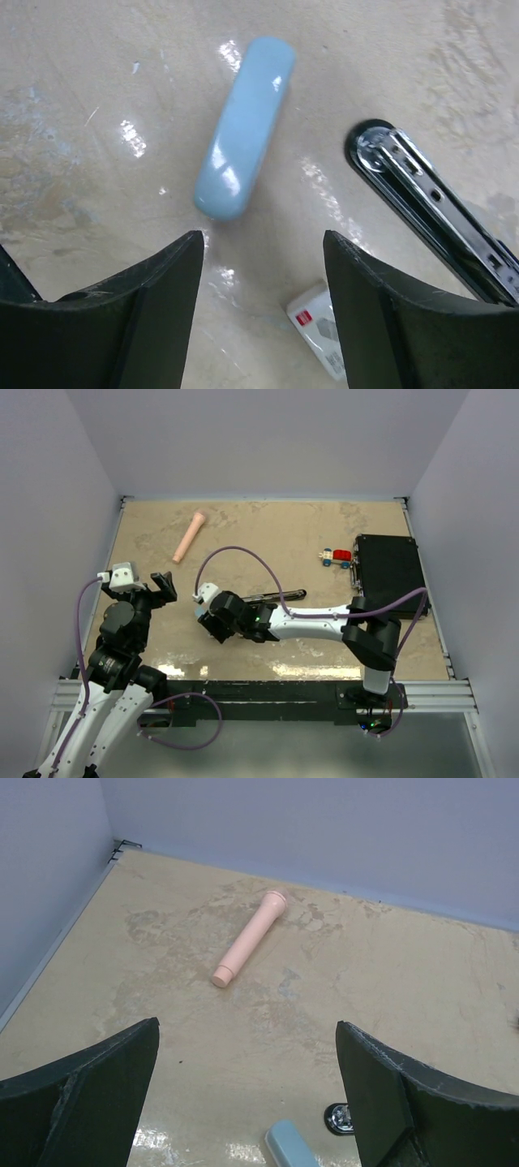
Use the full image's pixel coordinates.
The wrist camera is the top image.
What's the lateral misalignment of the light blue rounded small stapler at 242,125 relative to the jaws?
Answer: 1.1 cm left
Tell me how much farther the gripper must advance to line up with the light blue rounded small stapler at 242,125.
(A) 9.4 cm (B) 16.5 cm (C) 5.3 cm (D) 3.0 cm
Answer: (C)
